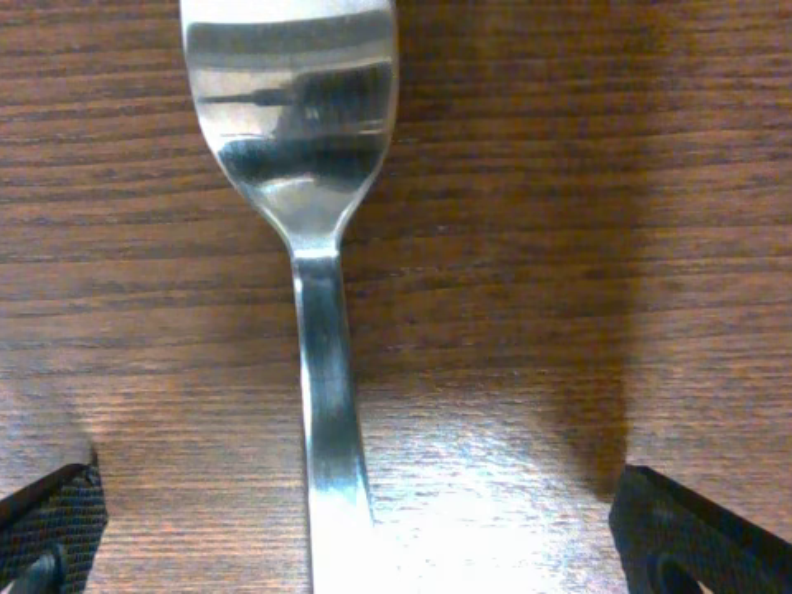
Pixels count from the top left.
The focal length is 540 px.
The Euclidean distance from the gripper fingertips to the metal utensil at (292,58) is 7.1 cm.
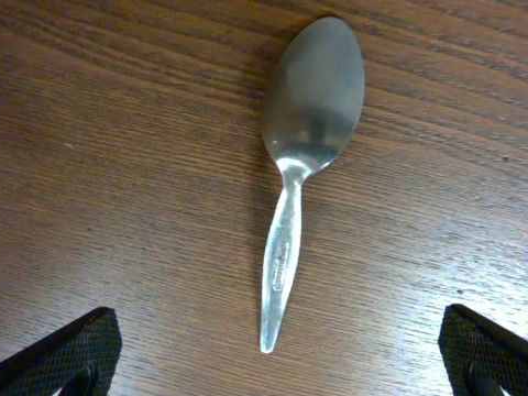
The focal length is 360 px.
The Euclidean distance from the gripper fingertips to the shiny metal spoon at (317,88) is 6.5 cm.
